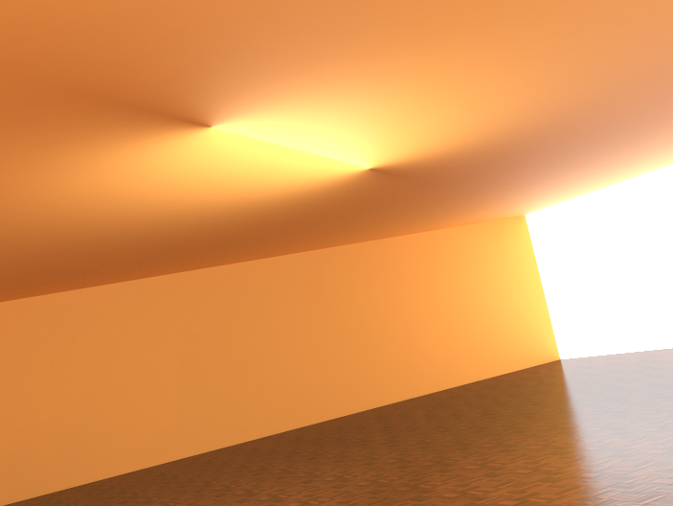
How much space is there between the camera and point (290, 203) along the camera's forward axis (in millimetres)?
5580

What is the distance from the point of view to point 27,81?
2.44 metres

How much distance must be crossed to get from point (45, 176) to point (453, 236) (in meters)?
6.57

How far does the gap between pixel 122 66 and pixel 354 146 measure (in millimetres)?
1934

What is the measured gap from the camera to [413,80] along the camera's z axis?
335cm

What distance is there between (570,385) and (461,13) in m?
5.01

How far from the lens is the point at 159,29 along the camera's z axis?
2283 mm

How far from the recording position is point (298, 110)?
340 centimetres

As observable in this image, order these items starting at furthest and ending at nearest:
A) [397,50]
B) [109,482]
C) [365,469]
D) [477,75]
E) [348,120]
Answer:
[109,482] > [365,469] > [348,120] > [477,75] > [397,50]

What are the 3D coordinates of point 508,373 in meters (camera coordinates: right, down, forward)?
(1.91, 1.33, 9.52)

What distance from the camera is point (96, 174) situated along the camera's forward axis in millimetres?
3685

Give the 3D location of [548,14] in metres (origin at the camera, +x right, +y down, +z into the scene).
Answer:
(0.72, -0.81, 2.92)

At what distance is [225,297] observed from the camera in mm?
8269

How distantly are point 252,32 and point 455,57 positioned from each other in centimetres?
98

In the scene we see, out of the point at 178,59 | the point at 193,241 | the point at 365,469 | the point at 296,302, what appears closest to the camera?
the point at 178,59

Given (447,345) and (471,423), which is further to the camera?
(447,345)

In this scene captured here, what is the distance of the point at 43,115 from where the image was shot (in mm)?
2756

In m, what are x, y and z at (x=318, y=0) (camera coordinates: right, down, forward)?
(-0.05, -0.69, 2.34)

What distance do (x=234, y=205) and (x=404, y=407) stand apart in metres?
3.69

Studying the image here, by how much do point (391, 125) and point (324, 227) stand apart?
3198mm

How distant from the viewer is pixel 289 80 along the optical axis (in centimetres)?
298

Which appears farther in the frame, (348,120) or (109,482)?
(109,482)

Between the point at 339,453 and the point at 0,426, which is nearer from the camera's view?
the point at 339,453
